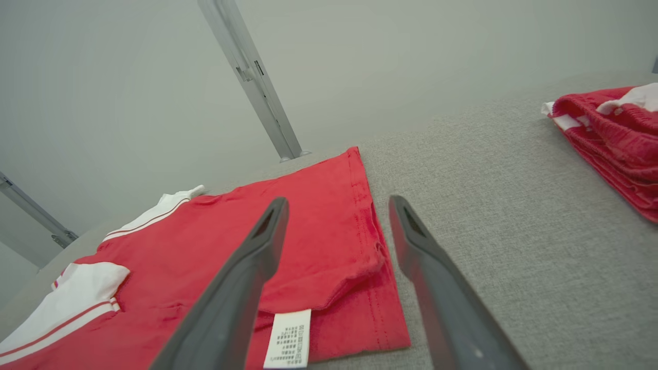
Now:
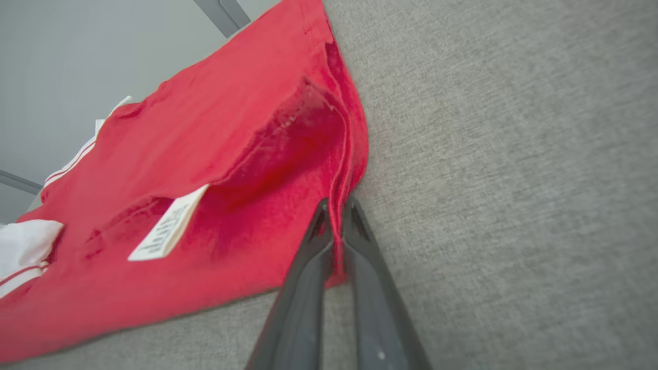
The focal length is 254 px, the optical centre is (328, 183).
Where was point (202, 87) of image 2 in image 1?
[271, 200]
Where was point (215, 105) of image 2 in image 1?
hidden
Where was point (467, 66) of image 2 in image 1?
[447, 237]
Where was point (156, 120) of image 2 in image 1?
[229, 214]
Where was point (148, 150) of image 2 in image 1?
[222, 236]
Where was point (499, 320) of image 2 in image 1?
out of view
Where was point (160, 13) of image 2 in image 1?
[232, 124]
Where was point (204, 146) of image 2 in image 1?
hidden
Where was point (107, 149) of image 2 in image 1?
[179, 225]
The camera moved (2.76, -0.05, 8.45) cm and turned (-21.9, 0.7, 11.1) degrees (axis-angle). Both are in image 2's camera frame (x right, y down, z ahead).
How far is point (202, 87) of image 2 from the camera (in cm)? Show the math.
Match in image 1: (271, 200)
Lens distortion: small
Corrected for the turn = (271, 200) rotated by (21.9, -0.7, -11.1) degrees = (260, 113)
Shift in x = 260 − 202 = 58 px
Pixels from centre = 260 − 328 = -68 px
Depth = (focal length × move right − pixels from centre × move ahead) ÷ shift = (254 × 2.76 − (-68) × 8.45) ÷ 58 = (701.04 − (-574.6)) ÷ 58 = 1275.64 ÷ 58 = 22.0 cm
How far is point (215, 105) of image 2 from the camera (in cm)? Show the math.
Match in image 1: hidden, so can't triangulate
Estimated depth ≈ 18.5 cm
